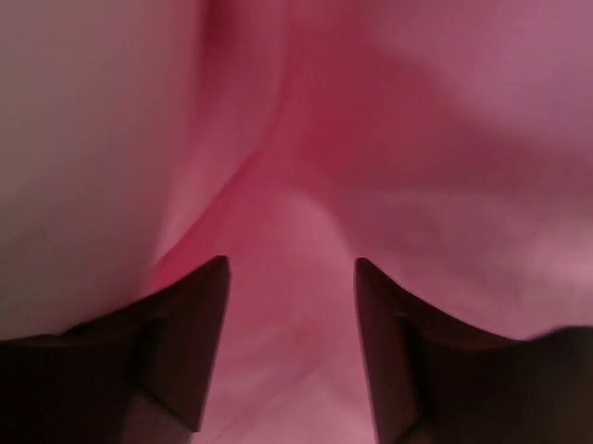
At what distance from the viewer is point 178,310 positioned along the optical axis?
0.091m

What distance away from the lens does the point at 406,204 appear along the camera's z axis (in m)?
0.194

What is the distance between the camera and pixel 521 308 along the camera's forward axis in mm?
185

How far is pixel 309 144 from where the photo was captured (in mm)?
191

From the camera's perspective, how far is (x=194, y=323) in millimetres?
103

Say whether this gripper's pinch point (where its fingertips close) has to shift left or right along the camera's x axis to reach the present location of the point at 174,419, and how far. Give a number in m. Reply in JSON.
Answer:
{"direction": "left", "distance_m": 0.026}

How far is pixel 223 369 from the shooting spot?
0.191m

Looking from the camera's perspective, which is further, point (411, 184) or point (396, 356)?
point (411, 184)

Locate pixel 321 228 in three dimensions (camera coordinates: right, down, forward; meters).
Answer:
(0.009, 0.005, 0.194)

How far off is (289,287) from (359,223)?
5.1 centimetres

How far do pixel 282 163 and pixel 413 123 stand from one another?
7.0 cm

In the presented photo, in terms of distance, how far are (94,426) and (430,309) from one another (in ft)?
0.246

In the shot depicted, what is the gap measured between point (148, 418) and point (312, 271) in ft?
0.400

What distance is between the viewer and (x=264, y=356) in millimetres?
191

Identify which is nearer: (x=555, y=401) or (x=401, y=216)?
(x=555, y=401)

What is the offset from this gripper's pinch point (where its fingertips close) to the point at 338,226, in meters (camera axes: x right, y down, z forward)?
(0.024, -0.015, 0.046)

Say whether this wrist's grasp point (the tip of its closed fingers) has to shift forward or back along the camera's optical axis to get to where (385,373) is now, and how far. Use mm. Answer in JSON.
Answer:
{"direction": "back", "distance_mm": 59}

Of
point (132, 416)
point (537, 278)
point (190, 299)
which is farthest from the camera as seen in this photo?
point (537, 278)

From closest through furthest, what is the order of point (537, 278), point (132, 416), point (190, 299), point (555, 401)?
point (555, 401) < point (132, 416) < point (190, 299) < point (537, 278)

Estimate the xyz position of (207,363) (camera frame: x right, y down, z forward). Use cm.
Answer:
(-3.2, 4.6, 11.7)

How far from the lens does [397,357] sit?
7.9 cm

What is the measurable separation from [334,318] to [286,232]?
2.02 inches

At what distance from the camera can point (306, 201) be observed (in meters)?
0.194

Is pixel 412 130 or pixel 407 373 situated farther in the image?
pixel 412 130

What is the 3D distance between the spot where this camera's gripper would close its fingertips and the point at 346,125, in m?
0.083

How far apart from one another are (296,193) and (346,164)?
0.102 feet

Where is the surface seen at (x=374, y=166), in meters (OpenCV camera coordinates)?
(0.037, -0.028, 0.192)
